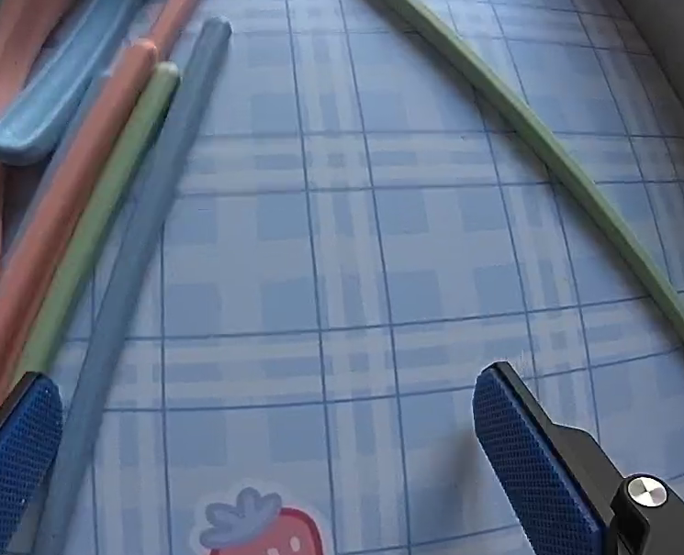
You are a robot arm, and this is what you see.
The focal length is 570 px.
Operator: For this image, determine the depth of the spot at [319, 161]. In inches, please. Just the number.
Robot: 5.4
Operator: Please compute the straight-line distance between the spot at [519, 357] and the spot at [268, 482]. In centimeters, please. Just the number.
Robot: 6.4
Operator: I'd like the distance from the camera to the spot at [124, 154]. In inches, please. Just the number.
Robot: 4.8
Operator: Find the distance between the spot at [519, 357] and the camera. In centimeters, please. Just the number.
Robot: 12.9
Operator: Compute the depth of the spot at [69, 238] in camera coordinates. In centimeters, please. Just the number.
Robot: 11.6
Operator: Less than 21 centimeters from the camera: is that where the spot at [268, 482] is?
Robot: yes
